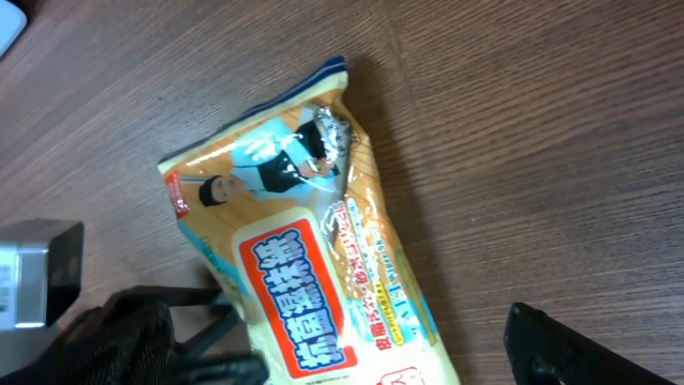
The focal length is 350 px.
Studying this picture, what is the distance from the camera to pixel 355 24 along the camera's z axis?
0.613ft

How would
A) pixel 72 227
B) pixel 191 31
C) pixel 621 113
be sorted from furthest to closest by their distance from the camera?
1. pixel 191 31
2. pixel 72 227
3. pixel 621 113

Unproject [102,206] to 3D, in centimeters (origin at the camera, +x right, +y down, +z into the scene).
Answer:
(-19.6, 1.3, 28.5)

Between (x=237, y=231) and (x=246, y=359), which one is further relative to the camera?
(x=237, y=231)

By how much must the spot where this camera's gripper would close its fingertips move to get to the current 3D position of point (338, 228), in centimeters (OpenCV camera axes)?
(0.0, -1.6, 8.7)

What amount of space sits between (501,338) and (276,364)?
0.128 meters

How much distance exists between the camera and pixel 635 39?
14.5 cm

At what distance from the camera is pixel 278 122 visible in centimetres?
18.0

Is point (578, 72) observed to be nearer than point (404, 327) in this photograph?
Yes

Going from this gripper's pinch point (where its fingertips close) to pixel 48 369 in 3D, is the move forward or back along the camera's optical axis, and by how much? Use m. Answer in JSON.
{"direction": "back", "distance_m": 0.036}

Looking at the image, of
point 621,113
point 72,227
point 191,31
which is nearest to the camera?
point 621,113

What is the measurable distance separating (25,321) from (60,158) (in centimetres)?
18.9

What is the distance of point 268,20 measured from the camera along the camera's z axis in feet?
0.673

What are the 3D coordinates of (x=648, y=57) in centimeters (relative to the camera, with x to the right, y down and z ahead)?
(13.0, -5.6, 14.5)

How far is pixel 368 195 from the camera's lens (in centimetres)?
17.7

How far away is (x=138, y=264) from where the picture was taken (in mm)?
279

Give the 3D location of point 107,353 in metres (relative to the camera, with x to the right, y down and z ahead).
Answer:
(-0.047, 0.033, 0.070)

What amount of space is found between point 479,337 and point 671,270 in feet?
0.298

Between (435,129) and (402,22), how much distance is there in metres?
0.058

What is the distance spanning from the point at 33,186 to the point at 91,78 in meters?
0.130

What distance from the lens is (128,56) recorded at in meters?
0.249

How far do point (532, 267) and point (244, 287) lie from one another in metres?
0.157

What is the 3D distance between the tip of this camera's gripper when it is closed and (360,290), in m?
0.092

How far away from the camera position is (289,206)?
0.613 feet

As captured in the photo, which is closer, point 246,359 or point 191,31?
point 246,359

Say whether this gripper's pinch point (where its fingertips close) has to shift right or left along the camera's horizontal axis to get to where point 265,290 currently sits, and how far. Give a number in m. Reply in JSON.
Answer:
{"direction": "left", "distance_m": 0.042}

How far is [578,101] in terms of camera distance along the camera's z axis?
15.5cm
